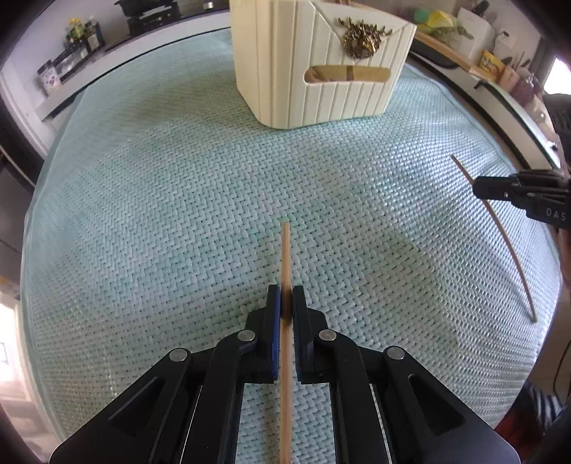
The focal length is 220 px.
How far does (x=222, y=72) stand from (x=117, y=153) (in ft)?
0.633

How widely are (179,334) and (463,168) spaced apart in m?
0.333

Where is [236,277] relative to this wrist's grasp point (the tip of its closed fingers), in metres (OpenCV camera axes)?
(-0.030, -0.009, 0.006)

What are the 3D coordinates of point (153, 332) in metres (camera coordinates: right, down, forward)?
(-0.087, 0.064, 0.118)

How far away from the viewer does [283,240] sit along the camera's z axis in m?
0.141

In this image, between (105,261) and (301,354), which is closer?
(301,354)

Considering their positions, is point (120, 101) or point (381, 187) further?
point (120, 101)

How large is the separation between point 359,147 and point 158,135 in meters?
0.206

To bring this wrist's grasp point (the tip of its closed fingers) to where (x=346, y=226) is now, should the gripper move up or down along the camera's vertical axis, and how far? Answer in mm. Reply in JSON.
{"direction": "up", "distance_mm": 42}

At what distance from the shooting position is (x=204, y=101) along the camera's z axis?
21.7 cm

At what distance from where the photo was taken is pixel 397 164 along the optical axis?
0.183 metres

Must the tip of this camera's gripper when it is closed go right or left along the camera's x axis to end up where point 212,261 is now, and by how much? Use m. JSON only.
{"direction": "left", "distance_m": 0.047}

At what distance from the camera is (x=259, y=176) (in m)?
0.170

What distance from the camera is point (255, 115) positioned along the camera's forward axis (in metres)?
0.196

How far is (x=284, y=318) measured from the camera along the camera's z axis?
0.113 m

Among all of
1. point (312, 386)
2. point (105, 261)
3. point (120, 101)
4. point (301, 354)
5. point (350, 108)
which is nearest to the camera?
point (301, 354)

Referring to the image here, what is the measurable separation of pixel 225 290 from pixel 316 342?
76mm

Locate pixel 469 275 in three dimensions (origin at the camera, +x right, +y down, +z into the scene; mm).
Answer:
(164, 34, 141)

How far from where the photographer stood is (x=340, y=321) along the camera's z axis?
4.99 inches

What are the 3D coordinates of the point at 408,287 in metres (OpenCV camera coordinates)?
(0.087, 0.036, 0.134)

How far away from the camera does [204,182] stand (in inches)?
6.52

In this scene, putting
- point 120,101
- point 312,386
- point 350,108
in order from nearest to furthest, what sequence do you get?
point 312,386
point 350,108
point 120,101

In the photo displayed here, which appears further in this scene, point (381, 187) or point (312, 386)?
point (381, 187)

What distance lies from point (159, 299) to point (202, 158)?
4.84 inches

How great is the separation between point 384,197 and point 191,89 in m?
0.276

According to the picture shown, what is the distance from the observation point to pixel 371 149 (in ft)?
0.615

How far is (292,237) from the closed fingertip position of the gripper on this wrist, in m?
0.039
